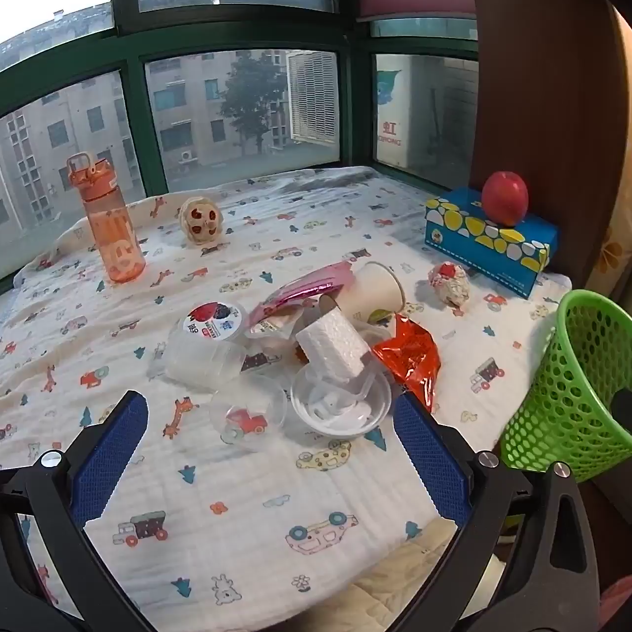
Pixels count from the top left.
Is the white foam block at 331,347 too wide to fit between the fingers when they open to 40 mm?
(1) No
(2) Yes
(2)
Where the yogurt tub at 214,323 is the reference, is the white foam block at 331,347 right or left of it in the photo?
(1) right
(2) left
(1)
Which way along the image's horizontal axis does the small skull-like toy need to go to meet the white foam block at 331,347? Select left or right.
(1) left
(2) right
(2)
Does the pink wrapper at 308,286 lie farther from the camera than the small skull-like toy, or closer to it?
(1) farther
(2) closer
(2)
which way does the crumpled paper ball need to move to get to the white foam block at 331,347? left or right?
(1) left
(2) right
(1)
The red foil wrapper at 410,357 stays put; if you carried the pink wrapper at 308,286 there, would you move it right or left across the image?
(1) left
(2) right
(2)
